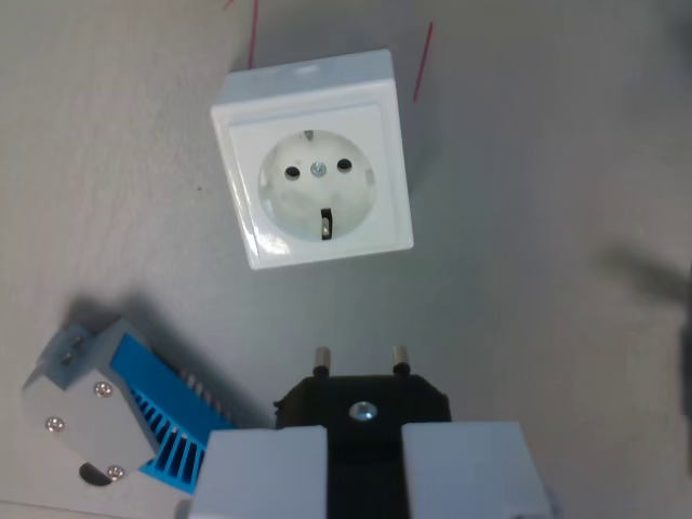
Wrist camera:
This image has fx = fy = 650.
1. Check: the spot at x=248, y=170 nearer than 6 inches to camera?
nope
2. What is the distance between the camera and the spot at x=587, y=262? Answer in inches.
11.6 inches
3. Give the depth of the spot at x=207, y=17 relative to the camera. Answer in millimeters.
245 millimeters
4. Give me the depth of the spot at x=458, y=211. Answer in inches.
11.1 inches
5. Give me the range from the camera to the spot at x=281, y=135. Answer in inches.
8.4 inches
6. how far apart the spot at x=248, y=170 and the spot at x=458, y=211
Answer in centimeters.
10.3 centimeters
